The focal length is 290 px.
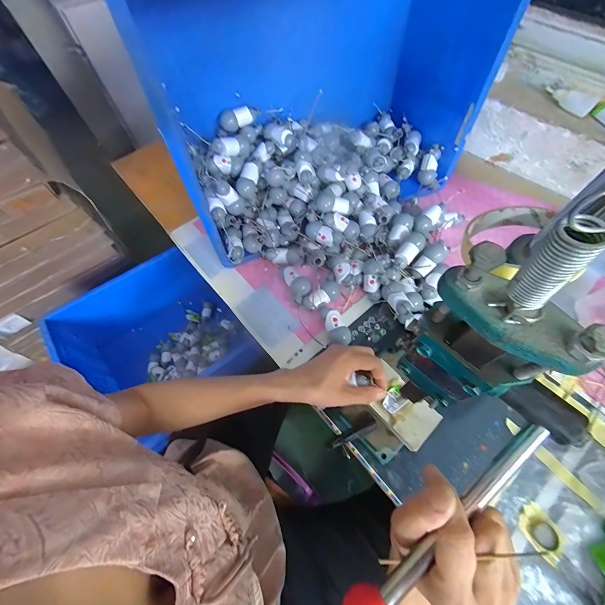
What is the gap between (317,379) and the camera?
0.35m

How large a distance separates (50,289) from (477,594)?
117.5cm

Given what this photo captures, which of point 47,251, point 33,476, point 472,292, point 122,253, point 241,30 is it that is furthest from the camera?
point 122,253

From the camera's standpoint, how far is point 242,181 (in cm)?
52.7

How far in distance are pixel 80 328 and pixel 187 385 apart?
25.59 inches

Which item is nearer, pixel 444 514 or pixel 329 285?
pixel 444 514

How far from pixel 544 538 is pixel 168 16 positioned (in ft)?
2.82

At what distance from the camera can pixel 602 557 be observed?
34.5 cm

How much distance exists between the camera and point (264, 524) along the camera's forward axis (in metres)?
0.45

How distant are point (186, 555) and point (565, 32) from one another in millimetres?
926

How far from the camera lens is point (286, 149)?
0.60 metres

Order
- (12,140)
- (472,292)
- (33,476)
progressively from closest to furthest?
1. (472,292)
2. (33,476)
3. (12,140)

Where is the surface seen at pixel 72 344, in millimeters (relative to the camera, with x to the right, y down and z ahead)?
(-667, 123, 834)

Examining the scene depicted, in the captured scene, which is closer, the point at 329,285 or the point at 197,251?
the point at 329,285

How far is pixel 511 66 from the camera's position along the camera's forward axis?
553mm

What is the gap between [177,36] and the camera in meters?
0.44

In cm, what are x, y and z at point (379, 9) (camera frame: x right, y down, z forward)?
(14.0, -53.0, 52.3)

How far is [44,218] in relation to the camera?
760mm

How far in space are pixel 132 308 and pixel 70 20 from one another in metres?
1.34

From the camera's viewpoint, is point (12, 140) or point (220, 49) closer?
point (220, 49)

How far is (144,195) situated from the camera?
68.0 centimetres

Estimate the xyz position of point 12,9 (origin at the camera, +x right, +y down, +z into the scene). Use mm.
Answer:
(-1484, -1498, 1476)

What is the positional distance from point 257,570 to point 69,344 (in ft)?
2.57
